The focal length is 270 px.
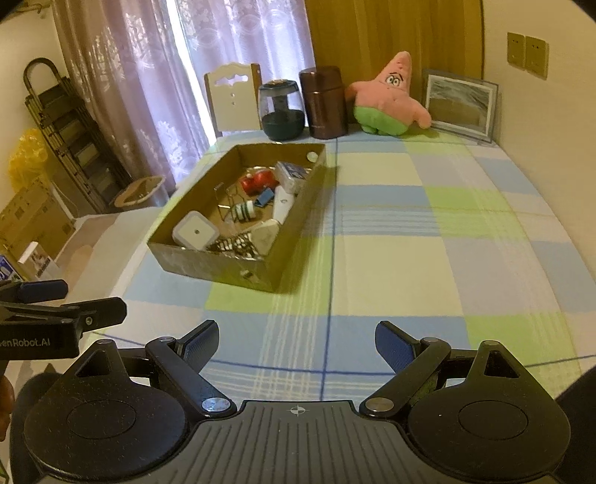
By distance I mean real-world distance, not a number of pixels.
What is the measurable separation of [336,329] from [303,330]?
40 millimetres

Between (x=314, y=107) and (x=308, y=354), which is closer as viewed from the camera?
(x=308, y=354)

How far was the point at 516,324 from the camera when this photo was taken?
10.51 inches

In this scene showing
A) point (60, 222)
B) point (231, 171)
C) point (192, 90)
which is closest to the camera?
point (231, 171)

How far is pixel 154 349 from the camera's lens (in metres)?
0.080

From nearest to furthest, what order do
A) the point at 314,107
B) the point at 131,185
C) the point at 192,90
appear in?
1. the point at 314,107
2. the point at 192,90
3. the point at 131,185

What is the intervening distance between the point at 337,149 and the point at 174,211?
1.360 feet

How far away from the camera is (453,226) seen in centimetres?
40.4

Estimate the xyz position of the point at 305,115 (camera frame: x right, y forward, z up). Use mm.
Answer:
(24, 707, 397)

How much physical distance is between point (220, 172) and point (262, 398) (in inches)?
18.04

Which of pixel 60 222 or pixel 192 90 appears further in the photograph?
pixel 192 90

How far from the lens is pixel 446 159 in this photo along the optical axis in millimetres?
548

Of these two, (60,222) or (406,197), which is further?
(60,222)

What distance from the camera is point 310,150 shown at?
0.564 m

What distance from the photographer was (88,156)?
164.3cm

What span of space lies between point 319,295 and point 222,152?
0.570 m

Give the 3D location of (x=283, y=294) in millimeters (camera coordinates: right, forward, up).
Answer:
(-17, 373, -50)

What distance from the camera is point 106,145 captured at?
5.754 feet

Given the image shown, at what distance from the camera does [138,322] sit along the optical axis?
373mm

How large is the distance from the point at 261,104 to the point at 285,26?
3.157ft

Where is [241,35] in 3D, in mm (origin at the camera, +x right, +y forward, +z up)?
(-309, 1170, 1239)

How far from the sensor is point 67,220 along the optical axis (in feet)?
3.799

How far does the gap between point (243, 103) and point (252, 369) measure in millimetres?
1354
